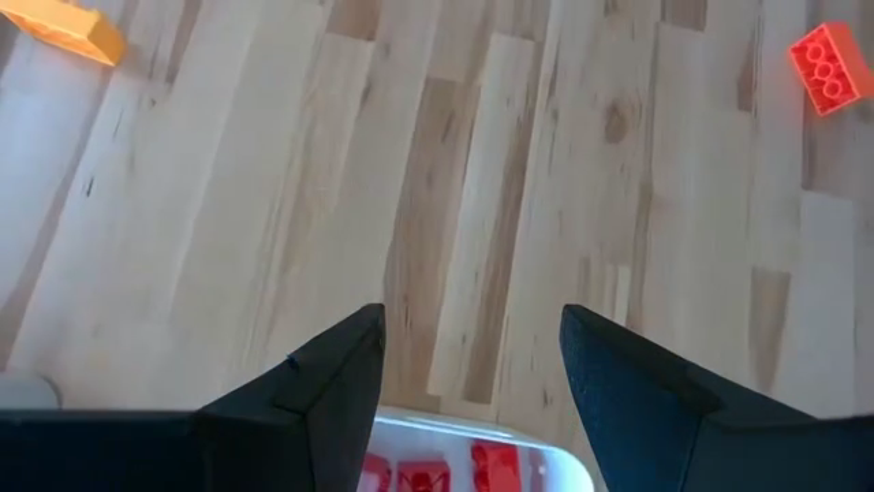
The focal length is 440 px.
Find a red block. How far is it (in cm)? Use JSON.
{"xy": [496, 455], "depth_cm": 27.8}
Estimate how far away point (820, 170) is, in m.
0.35
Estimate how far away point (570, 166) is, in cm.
33.7
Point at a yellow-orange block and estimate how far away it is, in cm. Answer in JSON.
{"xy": [74, 28], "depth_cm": 29.1}
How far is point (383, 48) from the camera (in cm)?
34.2
